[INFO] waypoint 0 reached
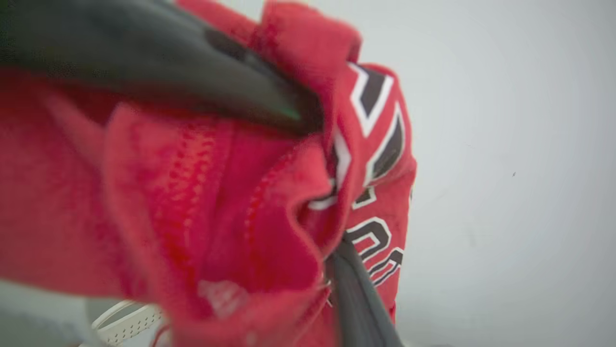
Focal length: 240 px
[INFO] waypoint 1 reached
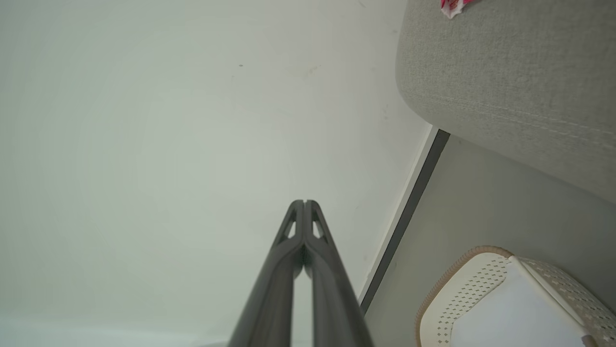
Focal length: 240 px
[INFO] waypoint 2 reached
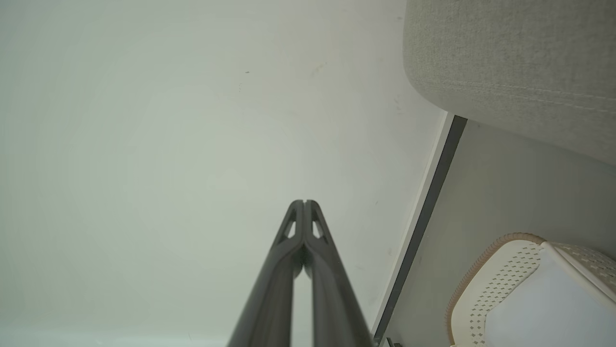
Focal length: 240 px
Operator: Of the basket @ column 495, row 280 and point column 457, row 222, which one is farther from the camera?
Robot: Point column 457, row 222.
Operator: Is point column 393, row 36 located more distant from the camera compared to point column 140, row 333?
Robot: No.
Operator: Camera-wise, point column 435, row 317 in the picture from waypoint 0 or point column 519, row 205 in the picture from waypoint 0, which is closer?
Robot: Point column 519, row 205 in the picture from waypoint 0.
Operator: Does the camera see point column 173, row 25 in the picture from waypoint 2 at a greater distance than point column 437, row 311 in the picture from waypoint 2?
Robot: No.
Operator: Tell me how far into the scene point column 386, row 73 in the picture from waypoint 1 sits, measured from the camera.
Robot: Around 59.5 centimetres.
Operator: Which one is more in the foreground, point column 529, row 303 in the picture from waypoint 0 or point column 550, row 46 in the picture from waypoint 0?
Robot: Point column 550, row 46 in the picture from waypoint 0.
